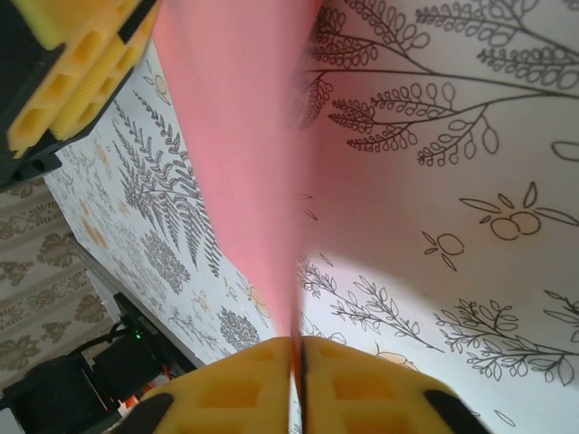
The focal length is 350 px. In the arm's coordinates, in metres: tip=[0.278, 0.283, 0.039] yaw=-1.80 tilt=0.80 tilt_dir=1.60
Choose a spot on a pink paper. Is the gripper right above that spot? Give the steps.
Pink paper: at (230, 53)
Going straight down, the gripper lands at: (361, 291)
Gap right in the image ≈ -0.050 m
Gap up in the image ≈ 0.063 m
Image right, in the arm's axes = (cos(yaw), sin(yaw)) = (cos(-1.80), sin(-1.80)) = (-0.227, -0.974)
Image up, in the arm's axes = (-sin(yaw), cos(yaw)) = (0.974, -0.227)
Move = gap right × image right + gap up × image up = -0.050 × (-0.227, -0.974) + 0.063 × (0.974, -0.227) = (0.073, 0.034) m
New position = tip + move = (0.278, 0.283) + (0.073, 0.034) = (0.351, 0.317) m
Distance to move = √(0.073² + 0.034²) = 0.081 m
Lined up (within 0.02 m)? 0.081 ≥ 0.02, so no
